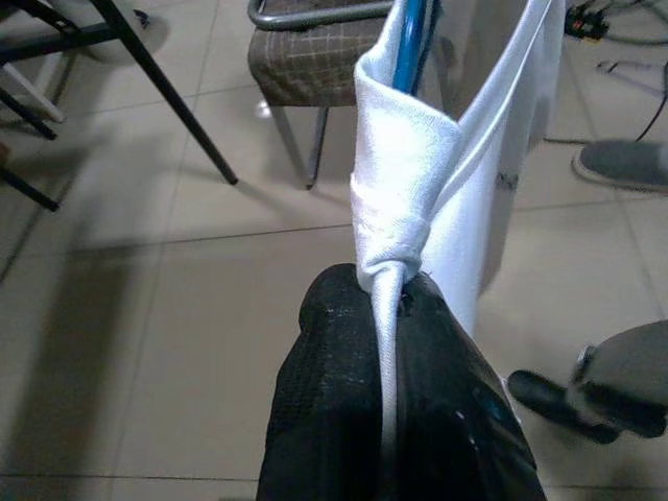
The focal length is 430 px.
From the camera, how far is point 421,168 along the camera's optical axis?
0.231ft

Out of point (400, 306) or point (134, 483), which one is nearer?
point (400, 306)

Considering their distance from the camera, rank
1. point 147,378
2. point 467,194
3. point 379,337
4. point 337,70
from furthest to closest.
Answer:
point 147,378, point 337,70, point 467,194, point 379,337

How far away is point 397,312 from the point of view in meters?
0.069

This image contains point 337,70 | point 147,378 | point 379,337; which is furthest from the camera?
point 147,378

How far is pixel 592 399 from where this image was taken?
0.505 metres

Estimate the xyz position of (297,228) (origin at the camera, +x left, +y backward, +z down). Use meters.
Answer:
(0.097, -1.049, -0.064)

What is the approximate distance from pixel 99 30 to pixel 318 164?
0.553 m

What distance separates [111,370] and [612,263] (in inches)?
45.12

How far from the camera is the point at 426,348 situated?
0.061m

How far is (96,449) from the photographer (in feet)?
3.030

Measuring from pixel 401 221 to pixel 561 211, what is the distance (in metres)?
1.019

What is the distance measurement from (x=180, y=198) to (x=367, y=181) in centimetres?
119.0

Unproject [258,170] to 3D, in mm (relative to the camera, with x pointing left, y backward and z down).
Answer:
(216, -1155, -227)

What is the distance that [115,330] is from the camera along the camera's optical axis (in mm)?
1033

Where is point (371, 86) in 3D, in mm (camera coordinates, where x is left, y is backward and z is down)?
(-6, -73, -29)

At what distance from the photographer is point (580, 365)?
21.92 inches

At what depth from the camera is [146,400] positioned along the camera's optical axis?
3.104 ft

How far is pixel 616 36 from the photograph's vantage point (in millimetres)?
1132

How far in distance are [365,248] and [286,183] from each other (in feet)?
3.506

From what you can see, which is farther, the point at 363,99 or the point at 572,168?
the point at 572,168
